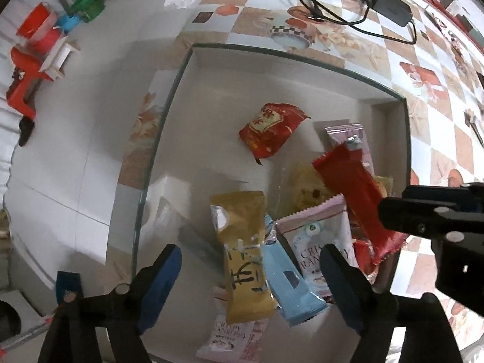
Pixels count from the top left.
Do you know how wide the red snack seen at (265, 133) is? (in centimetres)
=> Around 2.7 cm.
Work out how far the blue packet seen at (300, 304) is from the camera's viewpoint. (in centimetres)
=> Around 14.6 cm.
